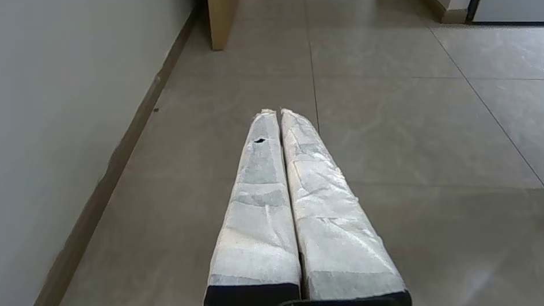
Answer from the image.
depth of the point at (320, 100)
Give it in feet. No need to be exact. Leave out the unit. 5
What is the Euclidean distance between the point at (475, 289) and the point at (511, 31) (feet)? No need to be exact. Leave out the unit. 5
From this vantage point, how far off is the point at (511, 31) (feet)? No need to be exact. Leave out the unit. 6
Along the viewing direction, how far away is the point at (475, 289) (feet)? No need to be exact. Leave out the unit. 3
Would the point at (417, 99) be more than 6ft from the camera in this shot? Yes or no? no
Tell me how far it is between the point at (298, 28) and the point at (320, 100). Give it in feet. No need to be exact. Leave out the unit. 2
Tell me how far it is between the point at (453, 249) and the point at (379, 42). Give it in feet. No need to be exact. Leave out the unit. 4
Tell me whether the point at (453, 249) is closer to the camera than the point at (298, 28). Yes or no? yes
